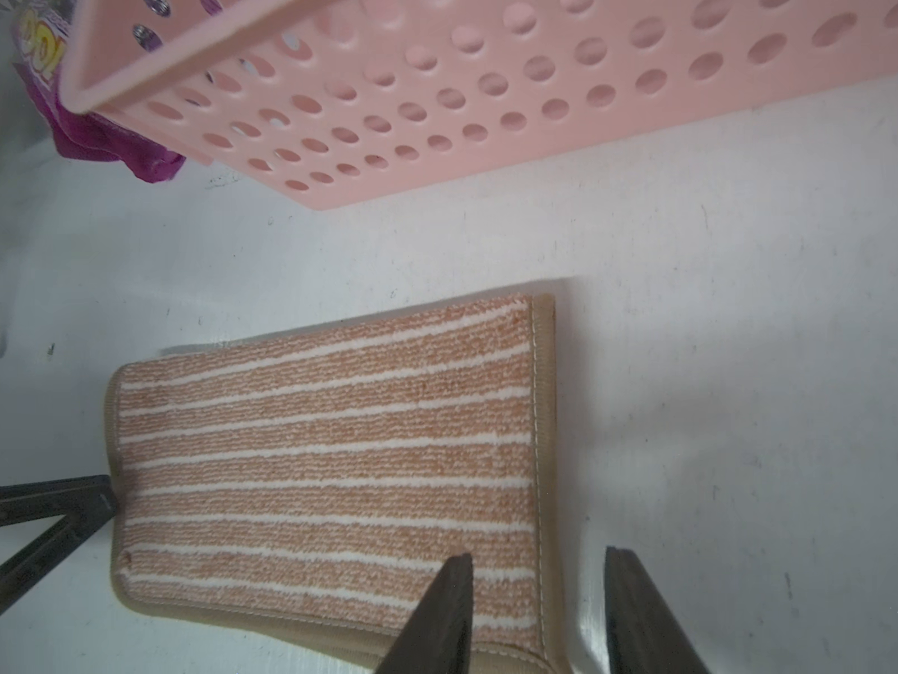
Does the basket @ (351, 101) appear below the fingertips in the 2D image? no
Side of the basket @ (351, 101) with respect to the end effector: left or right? left
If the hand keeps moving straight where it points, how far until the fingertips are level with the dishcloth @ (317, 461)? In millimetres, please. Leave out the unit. 61
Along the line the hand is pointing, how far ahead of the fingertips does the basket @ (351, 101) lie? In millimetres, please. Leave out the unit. 76
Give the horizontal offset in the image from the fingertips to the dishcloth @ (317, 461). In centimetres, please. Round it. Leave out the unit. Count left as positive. 8
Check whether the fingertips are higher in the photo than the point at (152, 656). yes
